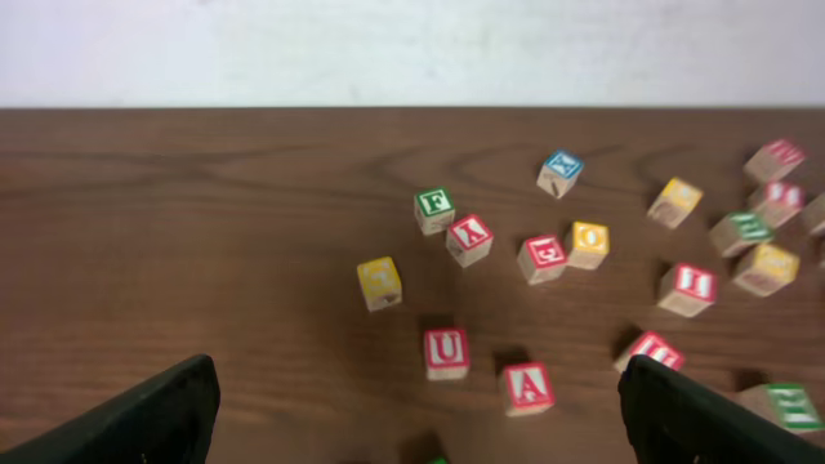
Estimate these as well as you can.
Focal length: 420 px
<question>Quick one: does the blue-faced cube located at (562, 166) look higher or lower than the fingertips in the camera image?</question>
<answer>higher</answer>
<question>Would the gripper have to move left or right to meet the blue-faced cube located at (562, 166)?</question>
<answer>right</answer>
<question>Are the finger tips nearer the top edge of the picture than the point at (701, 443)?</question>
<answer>yes</answer>
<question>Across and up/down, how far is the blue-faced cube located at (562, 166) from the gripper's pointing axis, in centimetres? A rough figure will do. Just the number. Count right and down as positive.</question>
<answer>(15, 5)</answer>
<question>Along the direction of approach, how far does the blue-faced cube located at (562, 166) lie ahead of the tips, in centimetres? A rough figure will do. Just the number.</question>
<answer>33</answer>
